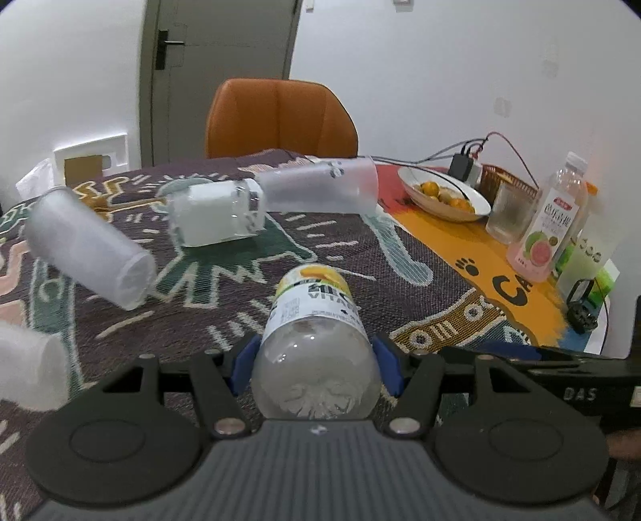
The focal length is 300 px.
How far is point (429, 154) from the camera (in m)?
0.904
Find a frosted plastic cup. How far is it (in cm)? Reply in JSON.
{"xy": [63, 232], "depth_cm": 19.6}
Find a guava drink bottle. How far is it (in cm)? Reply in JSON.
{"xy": [561, 201], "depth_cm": 31.9}
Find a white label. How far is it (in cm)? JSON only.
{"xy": [310, 299], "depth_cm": 13.4}
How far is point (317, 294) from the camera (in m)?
0.139
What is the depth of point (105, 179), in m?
0.405
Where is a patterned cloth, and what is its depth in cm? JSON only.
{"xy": [210, 295], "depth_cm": 25.9}
